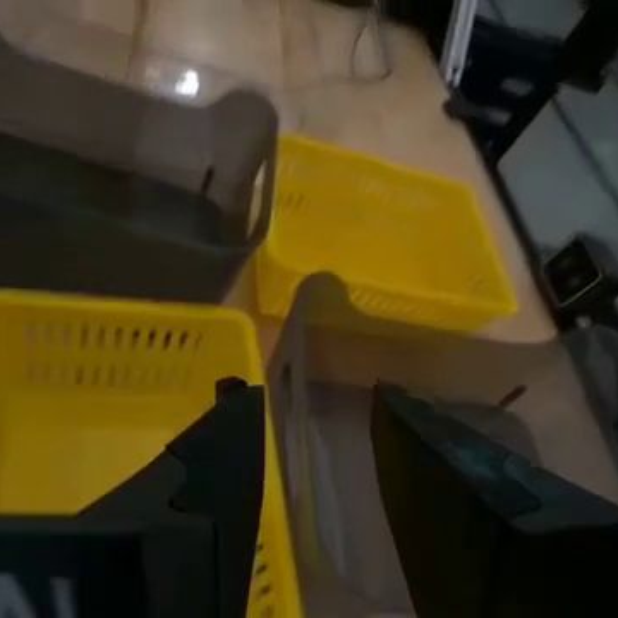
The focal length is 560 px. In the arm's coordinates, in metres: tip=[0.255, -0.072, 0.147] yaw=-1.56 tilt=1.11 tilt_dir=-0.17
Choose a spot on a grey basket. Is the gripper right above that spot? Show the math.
Grey basket: pixel (47, 163)
Spot straight below the gripper: (172, 611)
Gap right in the picture ≈ -0.112 m
Gap up in the picture ≈ 0.249 m
Picture right, in the arm's axes = (cos(yaw), sin(yaw)) = (cos(-1.56), sin(-1.56)) = (0.011, -1.000)
Picture up, in the arm's axes = (-sin(yaw), cos(yaw)) = (1.000, 0.011)
Move = gap right × picture right + gap up × picture up = -0.112 × (0.011, -1.000) + 0.249 × (1.000, 0.011) = (0.248, 0.115) m
New position = tip + move = (0.255, -0.072) + (0.248, 0.115) = (0.503, 0.043) m
Length of the move = √(0.248² + 0.115²) = 0.273 m
Lined up (within 0.02 m)? 0.273 ≥ 0.02, so no
